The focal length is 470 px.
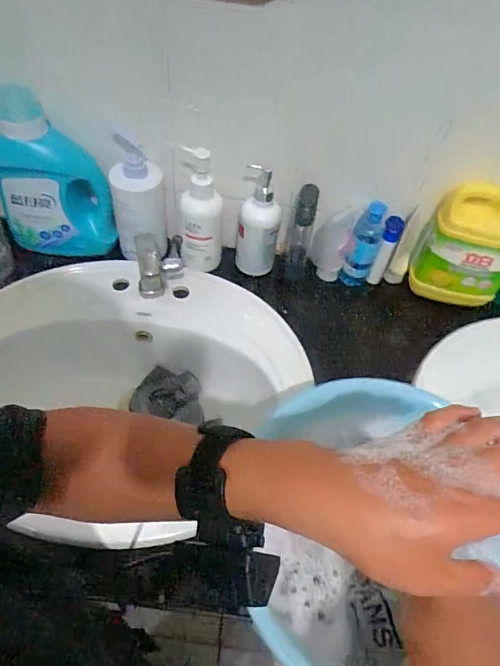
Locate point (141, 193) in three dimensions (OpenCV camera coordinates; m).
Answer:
(-0.167, -0.216, 0.714)

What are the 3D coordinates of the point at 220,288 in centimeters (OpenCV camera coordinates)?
(-5.1, -7.9, 81.0)

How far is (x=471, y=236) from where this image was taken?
27.96 inches

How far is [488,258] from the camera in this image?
72.7cm

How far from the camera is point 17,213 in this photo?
2.485 feet

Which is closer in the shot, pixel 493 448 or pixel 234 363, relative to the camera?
pixel 493 448

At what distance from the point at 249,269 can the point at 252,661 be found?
3.144 feet

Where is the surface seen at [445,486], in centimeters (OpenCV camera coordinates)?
(10.9, 8.5, 26.1)

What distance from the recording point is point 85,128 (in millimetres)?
749

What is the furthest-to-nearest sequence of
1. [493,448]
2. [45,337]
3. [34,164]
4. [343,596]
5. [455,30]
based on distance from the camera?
[45,337] > [34,164] > [455,30] > [343,596] > [493,448]

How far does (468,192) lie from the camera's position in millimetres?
679

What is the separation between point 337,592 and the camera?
0.49 meters

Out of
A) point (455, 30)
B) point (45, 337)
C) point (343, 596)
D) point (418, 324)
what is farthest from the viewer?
point (418, 324)

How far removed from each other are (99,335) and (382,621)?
22.09 inches

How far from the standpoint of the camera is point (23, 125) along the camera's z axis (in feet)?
2.13

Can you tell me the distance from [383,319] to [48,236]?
639 millimetres

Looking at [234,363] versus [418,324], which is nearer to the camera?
[234,363]

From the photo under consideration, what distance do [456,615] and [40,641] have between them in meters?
0.36

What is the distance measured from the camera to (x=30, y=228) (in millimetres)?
783

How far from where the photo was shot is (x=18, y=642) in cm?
41.4

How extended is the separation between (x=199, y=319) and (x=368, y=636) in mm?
492

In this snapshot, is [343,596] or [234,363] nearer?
[343,596]

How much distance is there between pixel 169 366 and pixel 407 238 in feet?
1.49
